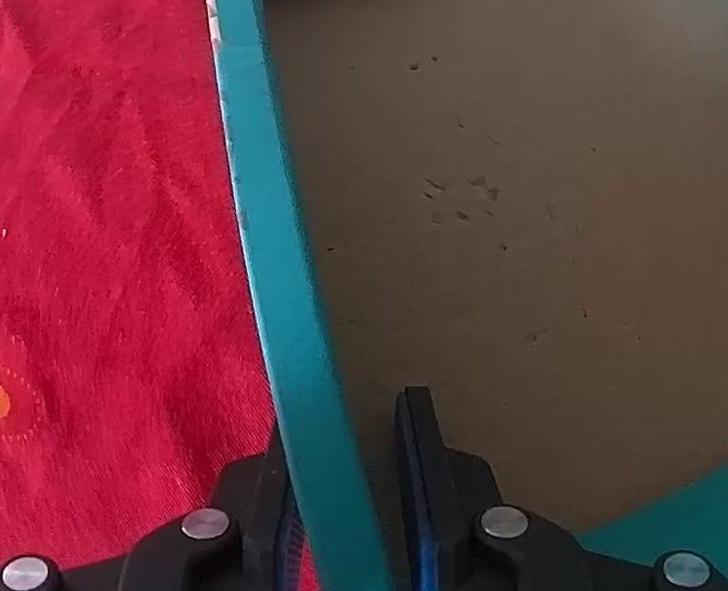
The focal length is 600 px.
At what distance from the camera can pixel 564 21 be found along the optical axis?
0.161 meters

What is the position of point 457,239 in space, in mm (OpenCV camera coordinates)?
(23, -14, 146)

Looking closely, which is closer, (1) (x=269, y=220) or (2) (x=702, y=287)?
(1) (x=269, y=220)

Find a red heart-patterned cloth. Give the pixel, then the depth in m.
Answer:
(29, 146), 0.152 m

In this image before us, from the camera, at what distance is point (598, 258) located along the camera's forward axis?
146 mm

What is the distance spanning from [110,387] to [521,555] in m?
0.106

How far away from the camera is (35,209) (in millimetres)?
148

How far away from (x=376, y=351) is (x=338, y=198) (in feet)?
0.128

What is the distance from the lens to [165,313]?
143 mm

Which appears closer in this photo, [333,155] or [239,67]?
[239,67]

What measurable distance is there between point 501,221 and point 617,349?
4.4cm

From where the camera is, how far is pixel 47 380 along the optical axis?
13.9cm

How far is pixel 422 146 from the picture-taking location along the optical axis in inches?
5.95

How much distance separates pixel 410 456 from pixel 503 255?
65 millimetres

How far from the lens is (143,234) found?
14.7 cm

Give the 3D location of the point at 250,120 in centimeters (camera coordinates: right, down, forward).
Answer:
(-2.0, -3.0, 10.0)

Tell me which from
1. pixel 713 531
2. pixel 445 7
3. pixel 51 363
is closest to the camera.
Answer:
pixel 713 531

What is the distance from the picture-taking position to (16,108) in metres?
0.155
